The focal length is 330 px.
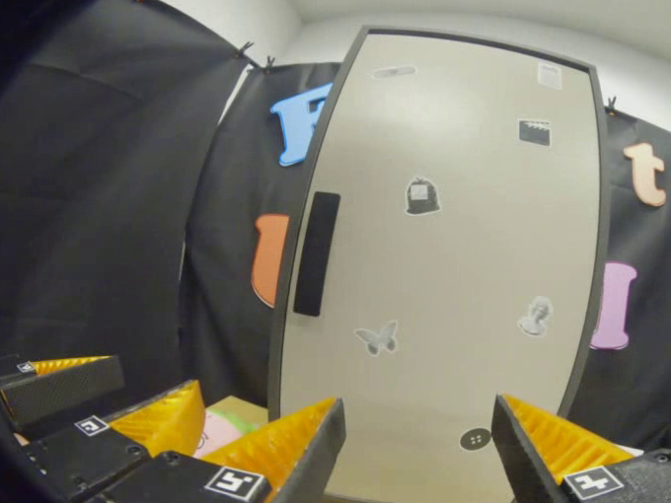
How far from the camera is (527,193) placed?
30.6 cm

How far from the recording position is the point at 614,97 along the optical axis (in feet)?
2.311

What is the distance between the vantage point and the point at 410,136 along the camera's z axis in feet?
1.109

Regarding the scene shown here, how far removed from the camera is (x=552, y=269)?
0.291 meters

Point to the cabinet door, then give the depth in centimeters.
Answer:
(441, 292), 31.5 centimeters

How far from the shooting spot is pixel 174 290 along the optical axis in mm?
950

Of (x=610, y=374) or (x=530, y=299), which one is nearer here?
(x=530, y=299)

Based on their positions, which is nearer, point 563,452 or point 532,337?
point 563,452

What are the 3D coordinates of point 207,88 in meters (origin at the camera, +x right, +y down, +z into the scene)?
(-0.482, -0.666, 0.946)

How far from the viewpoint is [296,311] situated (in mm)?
340

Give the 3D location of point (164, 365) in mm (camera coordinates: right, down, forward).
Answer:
(-581, 377, 887)

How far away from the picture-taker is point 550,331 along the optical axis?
284mm

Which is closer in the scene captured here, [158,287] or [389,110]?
[389,110]

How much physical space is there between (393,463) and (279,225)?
2.400 ft

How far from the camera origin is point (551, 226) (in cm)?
29.6

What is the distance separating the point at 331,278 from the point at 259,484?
0.278 meters

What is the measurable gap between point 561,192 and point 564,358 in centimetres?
21.7

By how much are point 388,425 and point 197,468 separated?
1.012 feet
